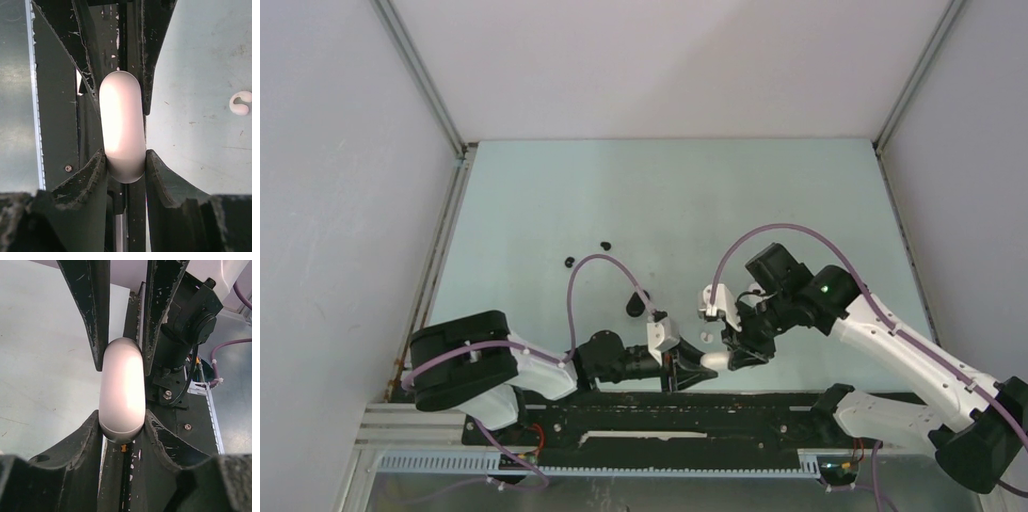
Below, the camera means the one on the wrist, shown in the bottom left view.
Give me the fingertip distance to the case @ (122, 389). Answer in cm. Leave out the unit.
3.7
